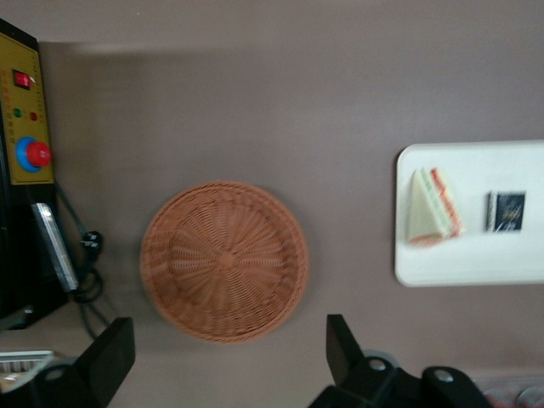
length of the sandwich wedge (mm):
146
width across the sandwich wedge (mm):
80
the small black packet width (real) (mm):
63
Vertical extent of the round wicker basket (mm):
57
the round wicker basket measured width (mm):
293
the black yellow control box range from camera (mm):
526
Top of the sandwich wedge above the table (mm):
36
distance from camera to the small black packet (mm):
605
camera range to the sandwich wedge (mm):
607
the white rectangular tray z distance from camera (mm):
633
